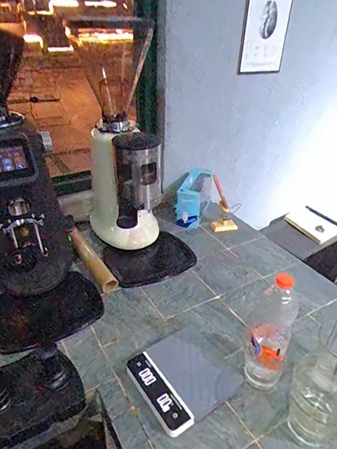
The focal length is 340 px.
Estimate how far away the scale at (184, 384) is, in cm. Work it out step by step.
Edge pixels: (153, 414), (225, 362)
True size ≈ 16.7 cm
Size in the image = √((225 - 153)² + (414 - 362)²) = 89 px
Depth = focal length · true size / size in the image = 340 · 16.7 / 89 = 63.8 cm
